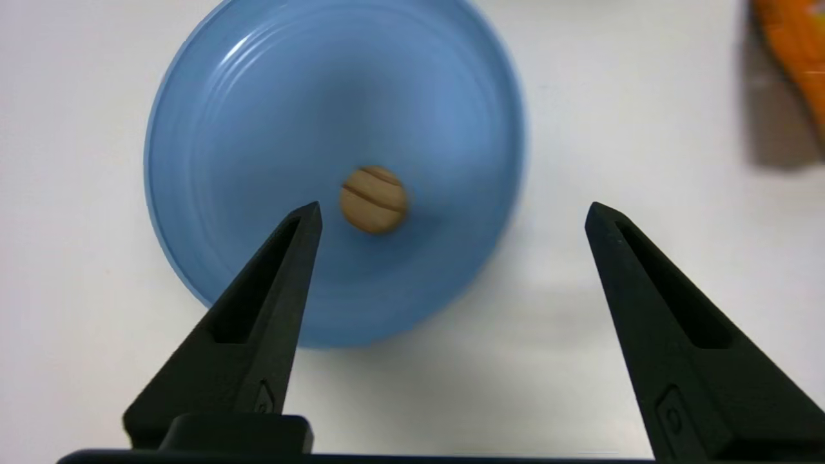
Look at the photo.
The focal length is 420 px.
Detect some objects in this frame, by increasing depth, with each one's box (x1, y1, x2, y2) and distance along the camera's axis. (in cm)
- round brown cookie: [340, 166, 407, 234]; 20.7 cm
- blue plate: [144, 0, 524, 347]; 24.8 cm

